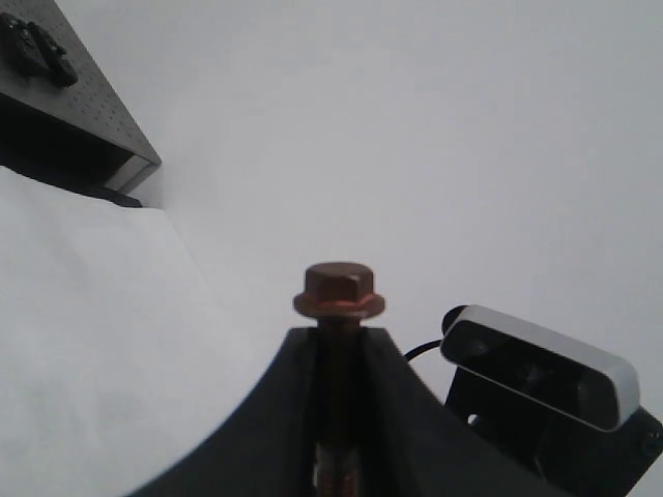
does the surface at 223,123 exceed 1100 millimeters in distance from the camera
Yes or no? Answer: No
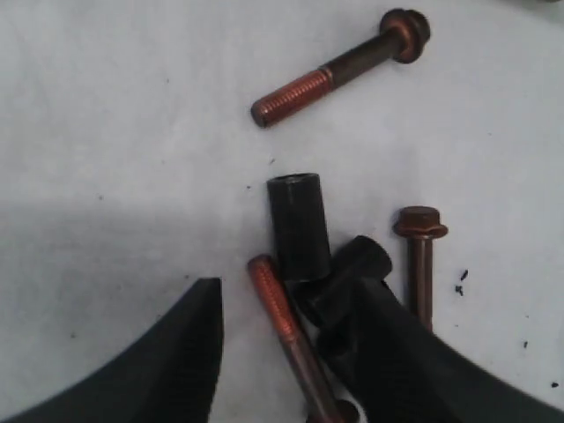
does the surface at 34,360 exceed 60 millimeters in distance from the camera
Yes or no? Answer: Yes
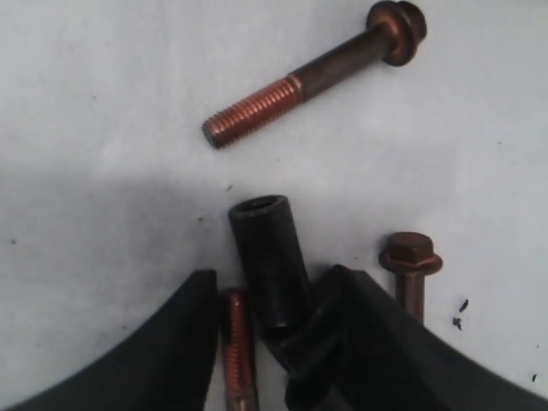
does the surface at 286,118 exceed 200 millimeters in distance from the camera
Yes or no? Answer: No
